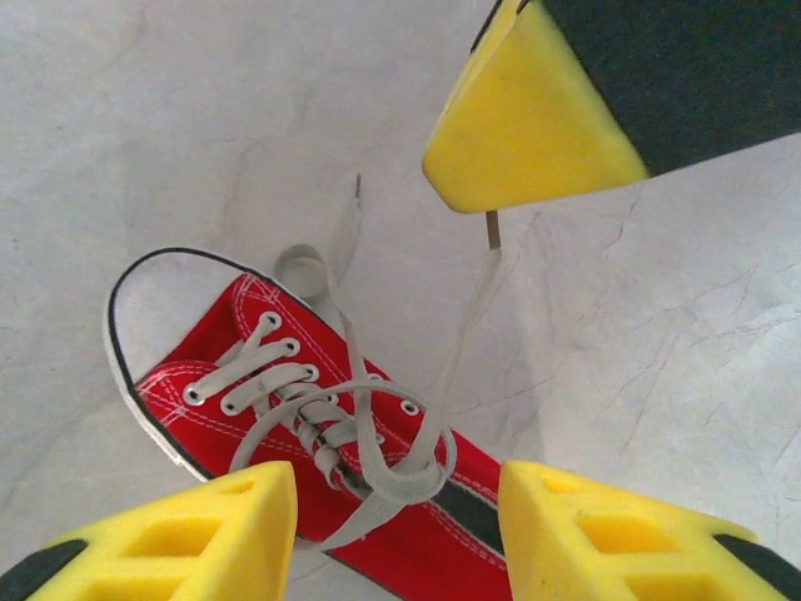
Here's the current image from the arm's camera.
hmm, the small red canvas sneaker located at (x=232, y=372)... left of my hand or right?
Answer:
Left
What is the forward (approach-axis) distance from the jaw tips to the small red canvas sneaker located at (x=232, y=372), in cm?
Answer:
10.6 centimeters
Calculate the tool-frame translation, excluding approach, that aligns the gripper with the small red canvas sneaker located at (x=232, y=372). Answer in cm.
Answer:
6.9 centimeters to the left, 4.5 centimeters down
